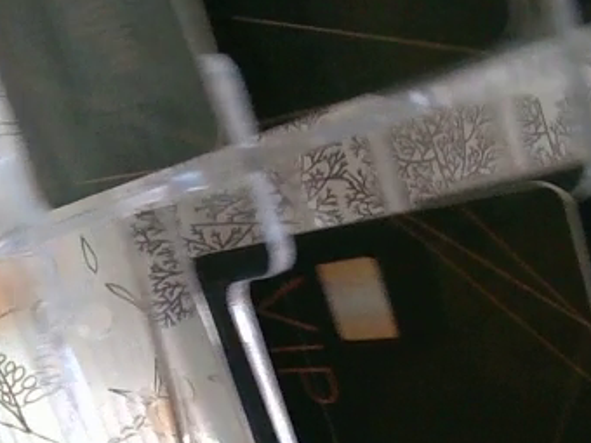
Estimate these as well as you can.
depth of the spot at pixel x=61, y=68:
14 centimetres.
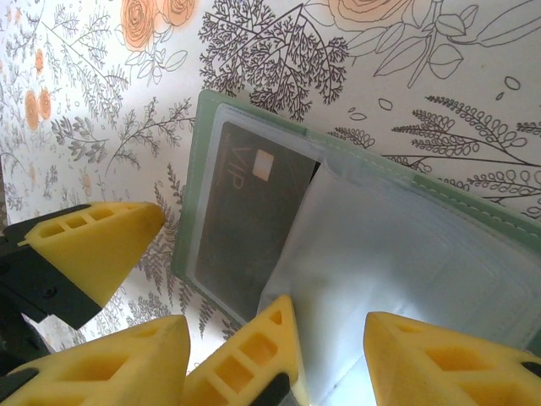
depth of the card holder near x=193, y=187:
17 centimetres.
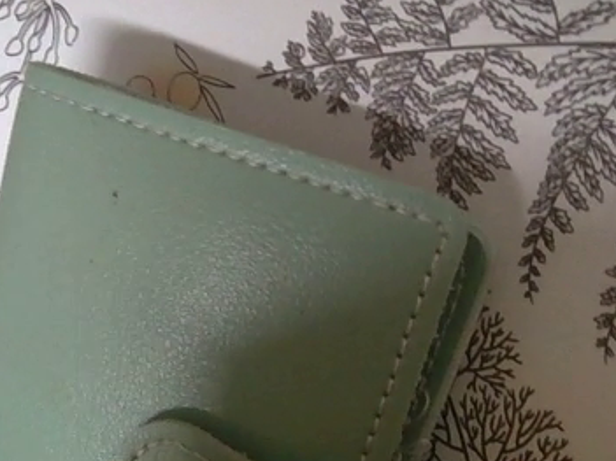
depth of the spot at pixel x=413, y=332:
8 centimetres.
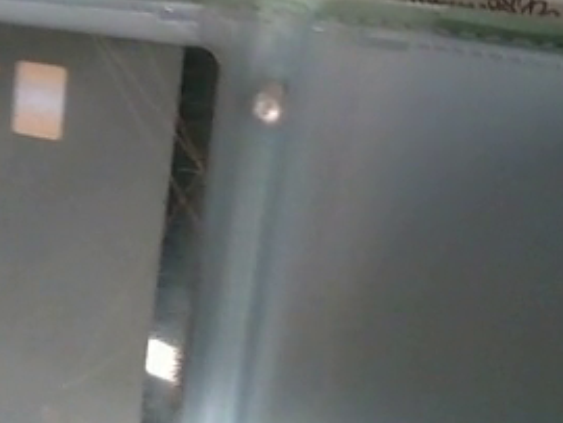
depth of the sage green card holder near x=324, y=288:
12 centimetres.
